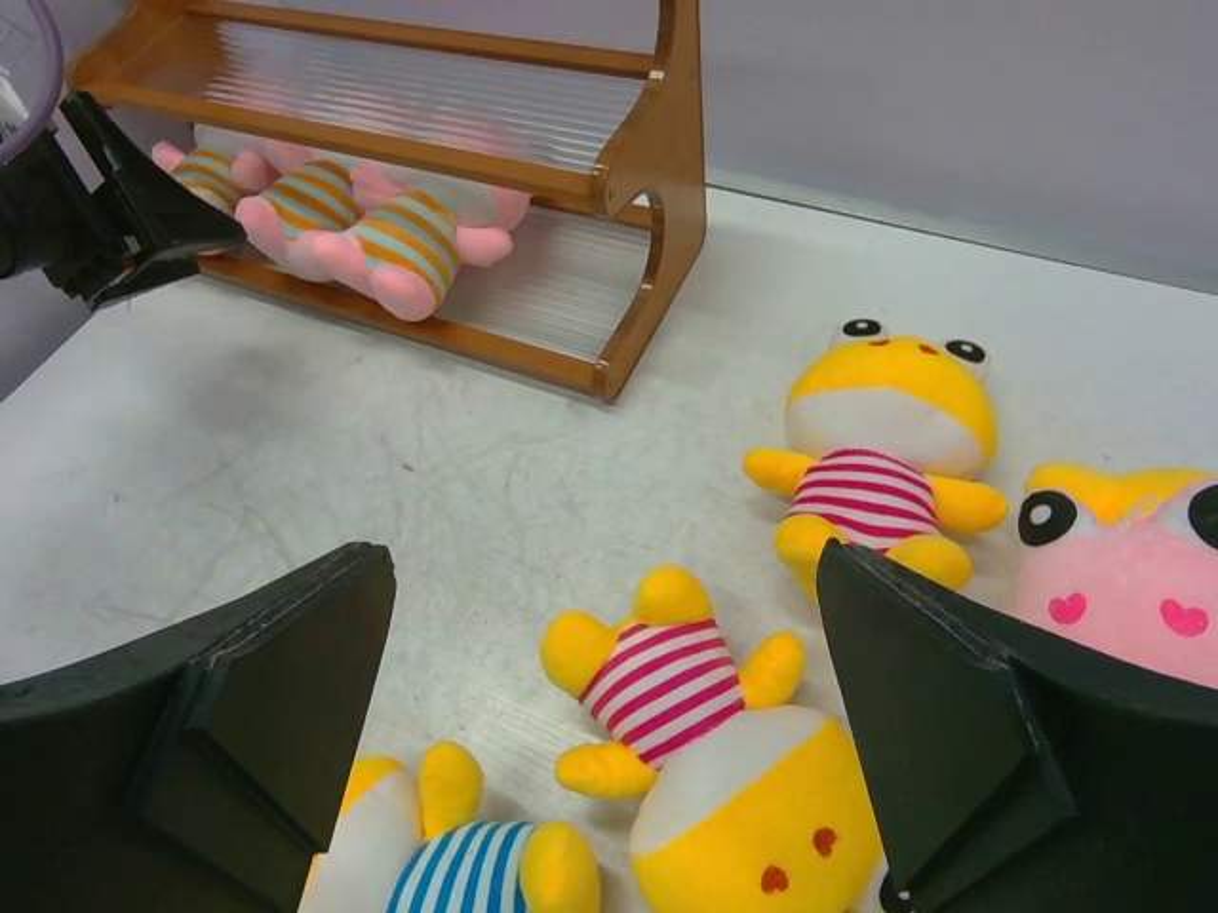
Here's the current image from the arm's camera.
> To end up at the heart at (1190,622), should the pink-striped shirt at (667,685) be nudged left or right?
right
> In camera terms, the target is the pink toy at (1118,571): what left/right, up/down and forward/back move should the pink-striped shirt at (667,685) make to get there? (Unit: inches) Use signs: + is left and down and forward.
-7.0, -2.6, -2.6
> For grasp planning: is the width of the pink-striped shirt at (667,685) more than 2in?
yep
